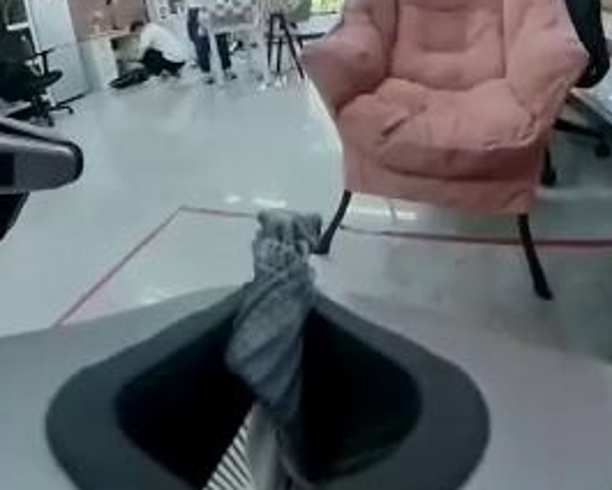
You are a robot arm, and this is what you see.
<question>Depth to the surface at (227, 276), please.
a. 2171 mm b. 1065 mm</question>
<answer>b</answer>
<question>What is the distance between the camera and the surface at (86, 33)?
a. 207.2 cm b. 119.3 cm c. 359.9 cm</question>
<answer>c</answer>
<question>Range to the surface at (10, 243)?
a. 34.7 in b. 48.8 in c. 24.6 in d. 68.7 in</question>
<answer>b</answer>
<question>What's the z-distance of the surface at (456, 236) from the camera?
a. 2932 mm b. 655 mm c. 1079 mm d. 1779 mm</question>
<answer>c</answer>
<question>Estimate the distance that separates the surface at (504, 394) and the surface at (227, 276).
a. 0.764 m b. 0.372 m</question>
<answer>a</answer>
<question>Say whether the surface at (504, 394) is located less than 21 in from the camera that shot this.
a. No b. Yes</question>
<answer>a</answer>
